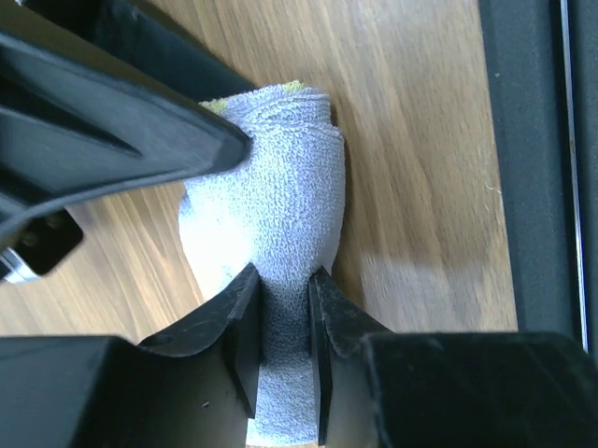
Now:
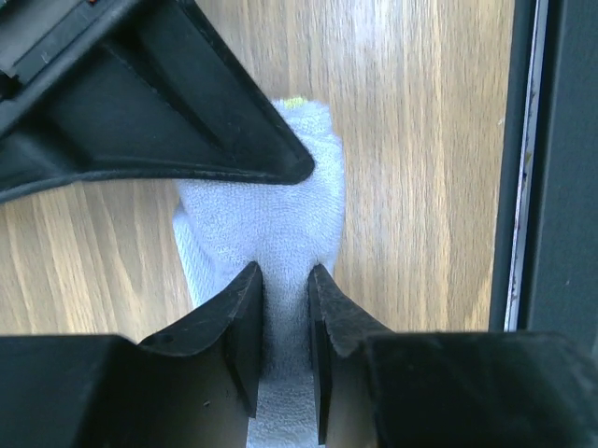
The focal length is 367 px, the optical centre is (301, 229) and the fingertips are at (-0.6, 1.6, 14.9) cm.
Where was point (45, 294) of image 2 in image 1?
[101, 284]
